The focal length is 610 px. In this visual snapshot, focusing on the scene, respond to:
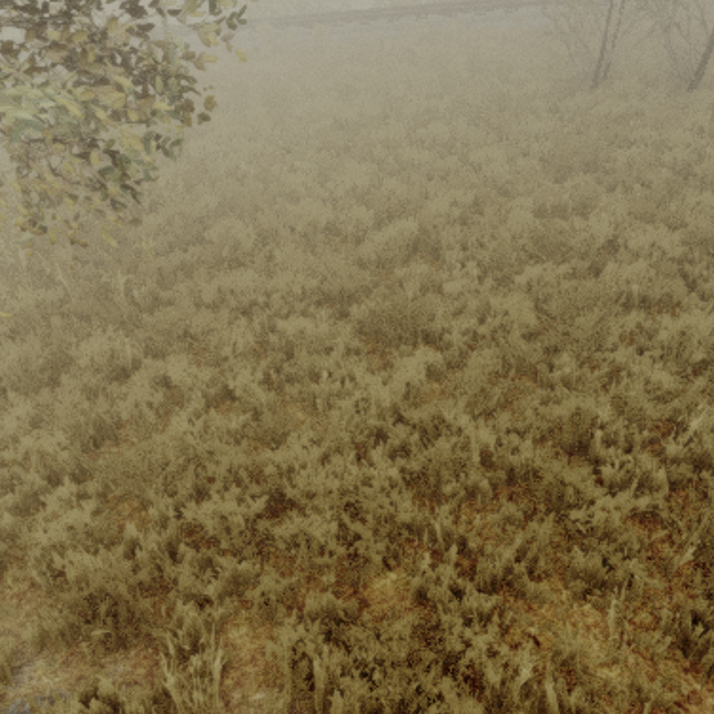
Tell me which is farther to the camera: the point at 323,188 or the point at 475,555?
the point at 323,188

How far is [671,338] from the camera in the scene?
6.25m

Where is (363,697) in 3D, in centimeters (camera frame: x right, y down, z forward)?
(4, 199, 333)

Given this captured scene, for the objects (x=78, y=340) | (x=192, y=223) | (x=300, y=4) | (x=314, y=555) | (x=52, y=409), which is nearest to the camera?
(x=314, y=555)

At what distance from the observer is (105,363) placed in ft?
21.3

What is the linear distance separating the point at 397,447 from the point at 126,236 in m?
6.25

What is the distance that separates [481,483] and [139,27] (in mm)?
5628

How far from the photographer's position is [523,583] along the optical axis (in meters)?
4.22

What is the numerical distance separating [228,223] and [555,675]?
7.28 m

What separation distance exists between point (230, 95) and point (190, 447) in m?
12.9

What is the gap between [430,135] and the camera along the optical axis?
12039mm

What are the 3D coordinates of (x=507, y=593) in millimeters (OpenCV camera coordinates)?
(1091, 1735, 4318)

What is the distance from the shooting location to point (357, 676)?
3.42m

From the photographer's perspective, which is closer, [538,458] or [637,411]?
[538,458]

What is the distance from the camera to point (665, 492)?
479 cm

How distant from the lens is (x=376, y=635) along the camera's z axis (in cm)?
388

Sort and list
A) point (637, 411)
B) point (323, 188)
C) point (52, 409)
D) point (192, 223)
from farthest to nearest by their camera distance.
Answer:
point (323, 188), point (192, 223), point (52, 409), point (637, 411)

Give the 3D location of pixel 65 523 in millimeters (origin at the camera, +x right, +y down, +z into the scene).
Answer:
(-2337, 1338, 4583)

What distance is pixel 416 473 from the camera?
201 inches

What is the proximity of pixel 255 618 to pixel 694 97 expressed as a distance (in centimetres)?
1419

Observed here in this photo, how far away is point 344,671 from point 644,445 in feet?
11.2

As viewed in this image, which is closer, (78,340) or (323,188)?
(78,340)

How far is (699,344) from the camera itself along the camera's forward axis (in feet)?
21.4
